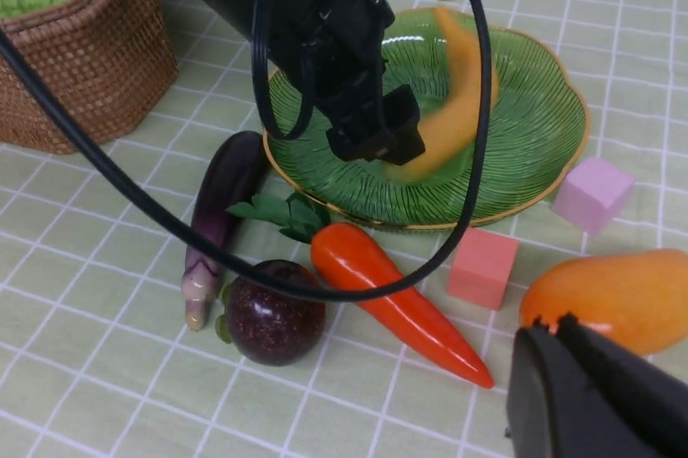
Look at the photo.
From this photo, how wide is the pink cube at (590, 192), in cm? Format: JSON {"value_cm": 4.5}
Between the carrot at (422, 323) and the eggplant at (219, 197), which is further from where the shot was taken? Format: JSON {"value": "eggplant"}
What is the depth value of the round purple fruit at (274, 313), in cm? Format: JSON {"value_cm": 35.9}
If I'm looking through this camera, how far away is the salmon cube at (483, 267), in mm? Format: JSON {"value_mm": 393}
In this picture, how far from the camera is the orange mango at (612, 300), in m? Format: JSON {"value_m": 0.351}
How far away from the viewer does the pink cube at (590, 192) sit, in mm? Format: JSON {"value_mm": 425}
